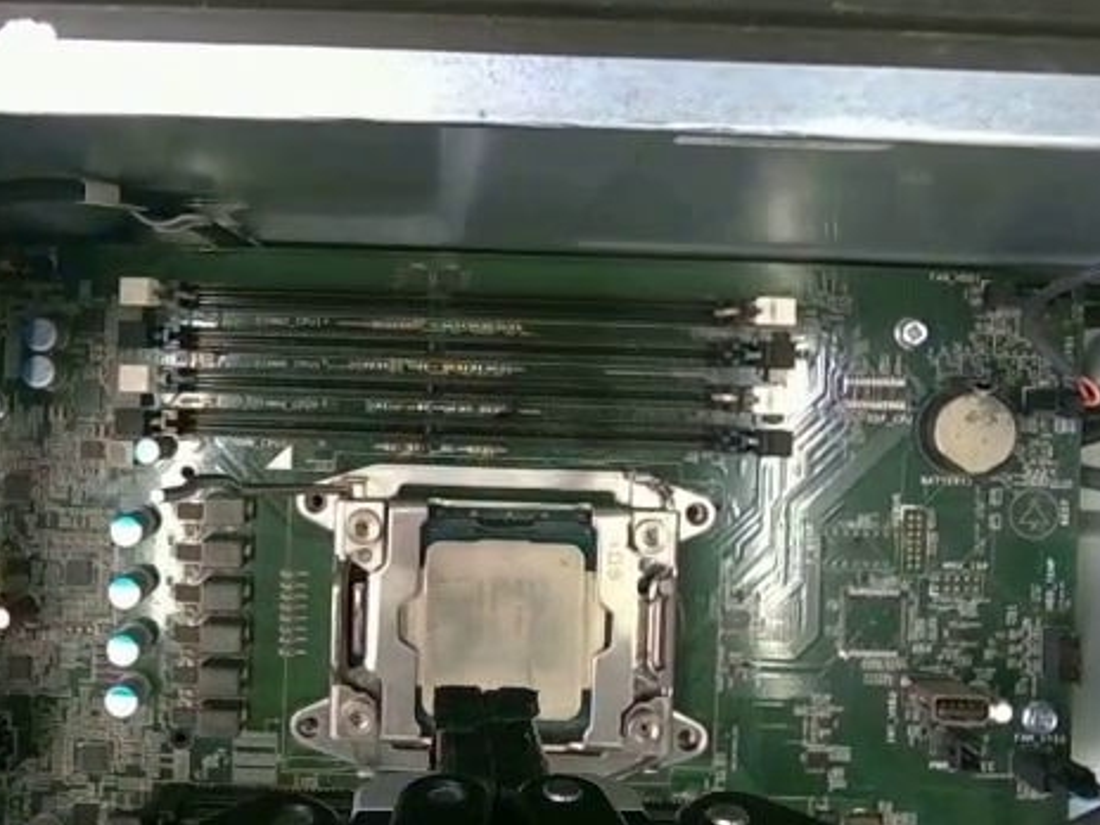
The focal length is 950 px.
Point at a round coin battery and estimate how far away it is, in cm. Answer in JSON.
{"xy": [966, 430], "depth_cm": 22.6}
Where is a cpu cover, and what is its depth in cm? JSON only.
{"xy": [646, 619], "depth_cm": 22.7}
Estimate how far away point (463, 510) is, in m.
0.228
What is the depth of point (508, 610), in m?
0.224
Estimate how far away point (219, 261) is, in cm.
23.1
